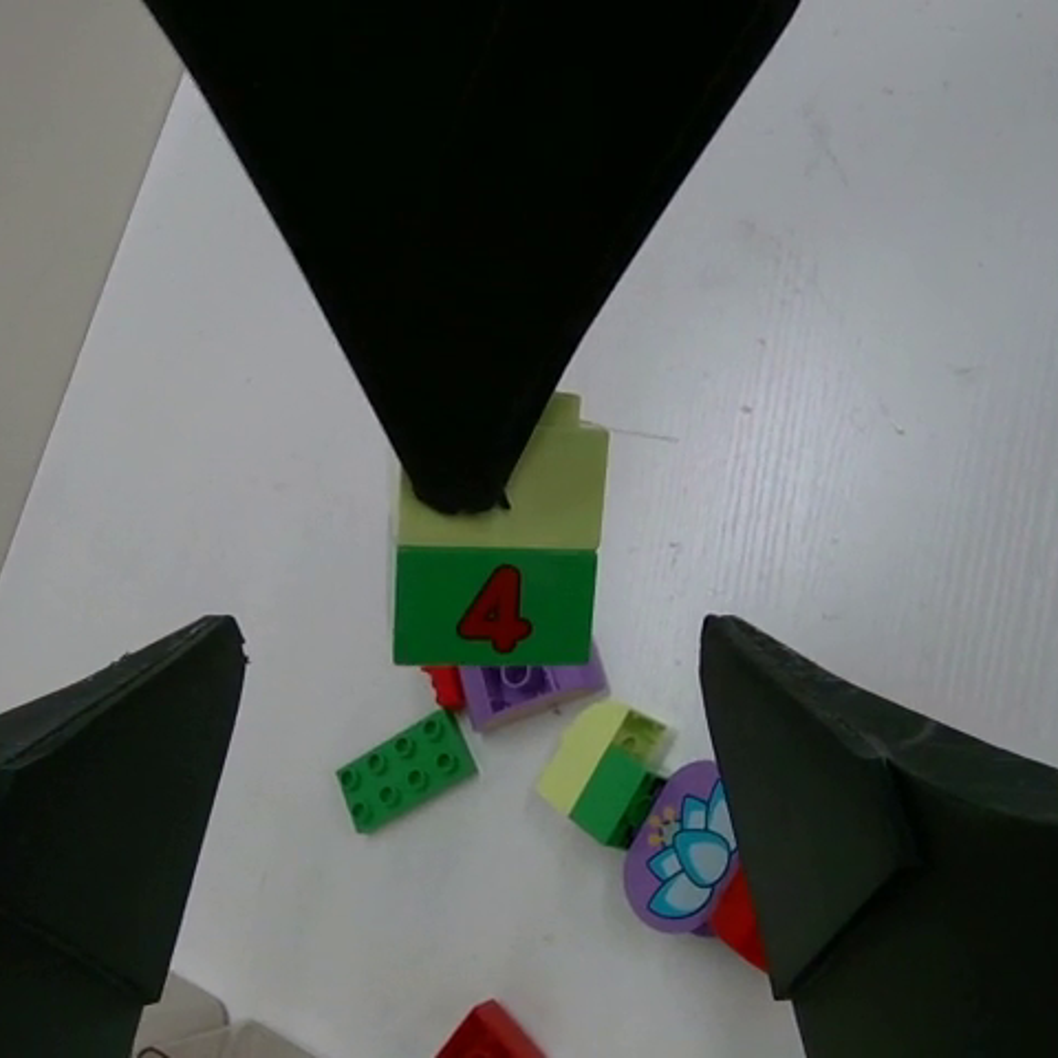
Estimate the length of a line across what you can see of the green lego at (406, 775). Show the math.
Actual size: about 3.3 cm
Edges: (386, 740), (422, 804)
Size in the image = sqrt((422 - 386)^2 + (804 - 740)^2) = 73 px
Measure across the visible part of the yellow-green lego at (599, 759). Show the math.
Actual size: about 5.0 cm
Edges: (553, 806), (645, 714)
Size in the image = sqrt((645 - 553)^2 + (806 - 714)^2) = 130 px
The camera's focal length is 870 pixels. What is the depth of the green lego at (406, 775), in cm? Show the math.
Depth = focal length * actual size / size in the image = 870 * 3.3 / 73 = 39.3 cm
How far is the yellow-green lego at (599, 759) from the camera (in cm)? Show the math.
Depth = focal length * actual size / size in the image = 870 * 5.0 / 130 = 33.5 cm
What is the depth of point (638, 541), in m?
0.38
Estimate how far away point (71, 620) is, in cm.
51.7
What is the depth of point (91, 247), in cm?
57.4
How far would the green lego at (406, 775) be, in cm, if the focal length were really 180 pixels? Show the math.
Depth = focal length * actual size / size in the image = 180 * 3.3 / 73 = 8.1 cm
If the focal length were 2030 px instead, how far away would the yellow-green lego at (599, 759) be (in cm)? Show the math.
Depth = focal length * actual size / size in the image = 2030 * 5.0 / 130 = 78.1 cm
